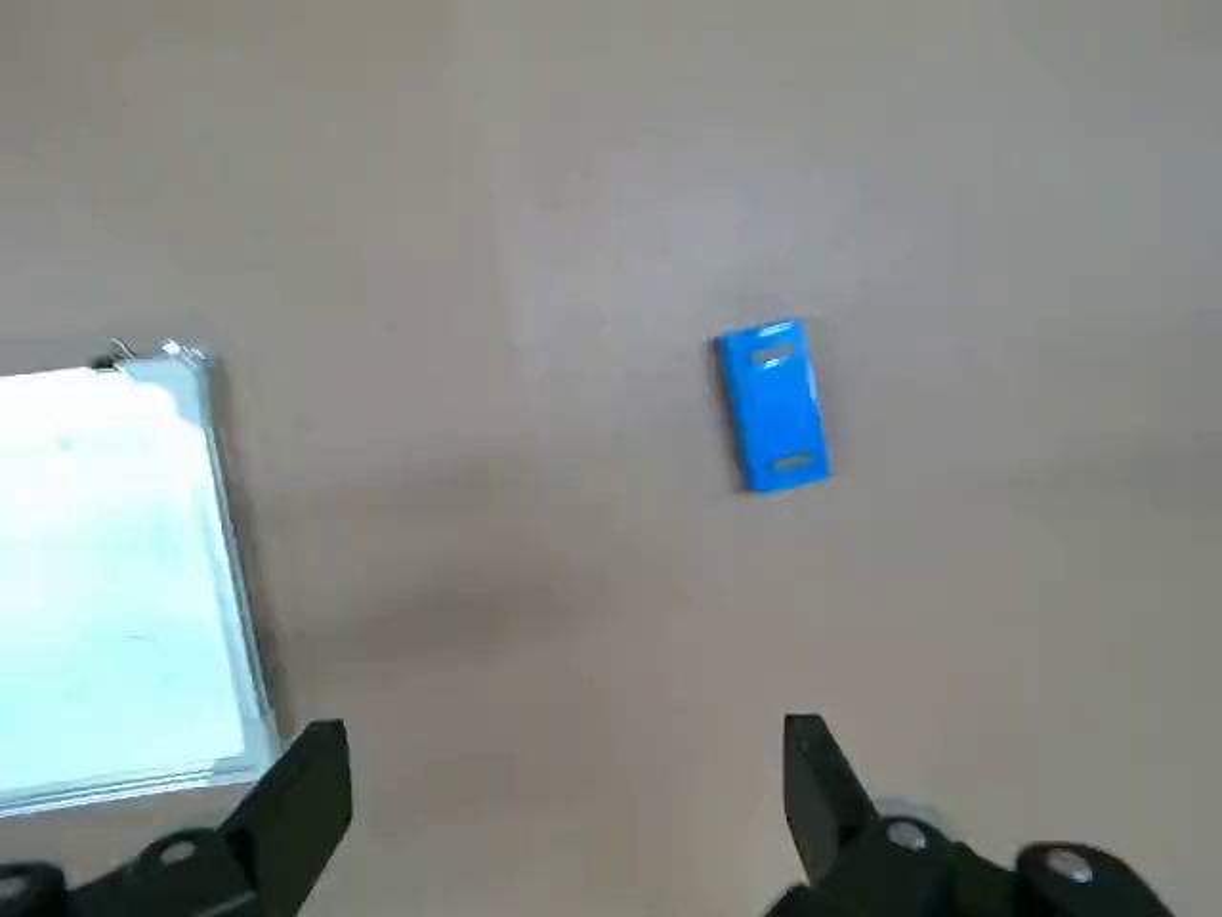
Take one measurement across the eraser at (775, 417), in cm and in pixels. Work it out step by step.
Actual size ≈ 10.8 cm
Endpoints: (757, 326), (789, 487)
Apparent size = √((789 − 757)² + (487 − 326)²) = 164 px
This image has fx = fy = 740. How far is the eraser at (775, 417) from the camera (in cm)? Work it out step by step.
Depth = focal length × actual size / apparent size = 740 × 10.8 / 164 = 48.7 cm
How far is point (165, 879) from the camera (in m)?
0.091
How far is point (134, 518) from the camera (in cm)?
48.6
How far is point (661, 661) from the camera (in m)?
0.532
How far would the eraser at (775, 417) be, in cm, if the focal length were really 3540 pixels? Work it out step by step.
Depth = focal length × actual size / apparent size = 3540 × 10.8 / 164 = 233.1 cm
